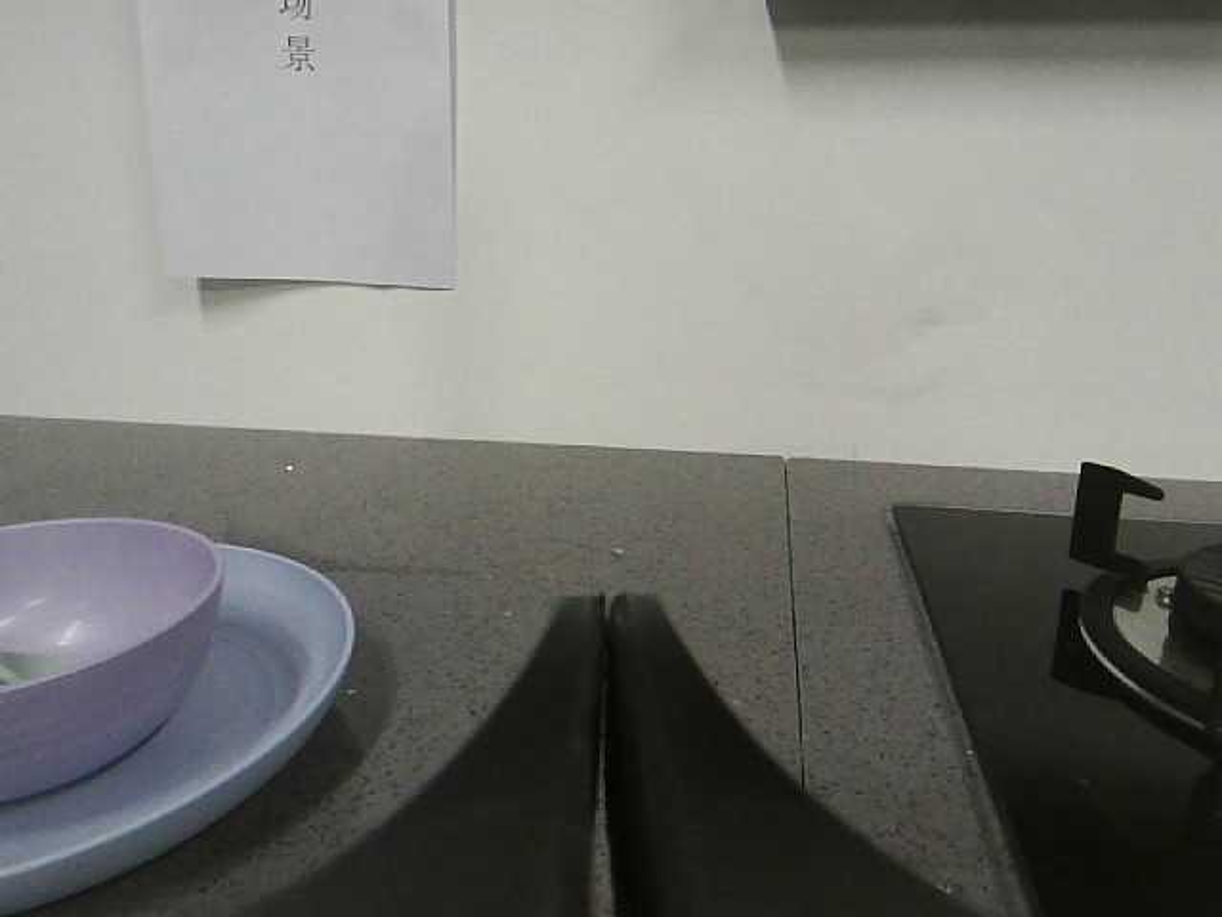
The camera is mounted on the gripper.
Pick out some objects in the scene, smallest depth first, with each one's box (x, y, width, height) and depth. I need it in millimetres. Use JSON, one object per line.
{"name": "purple bowl", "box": [0, 520, 223, 282], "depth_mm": 370}
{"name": "light blue plate", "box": [0, 546, 355, 369], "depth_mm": 387}
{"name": "white paper sheet", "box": [139, 0, 317, 288], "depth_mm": 665}

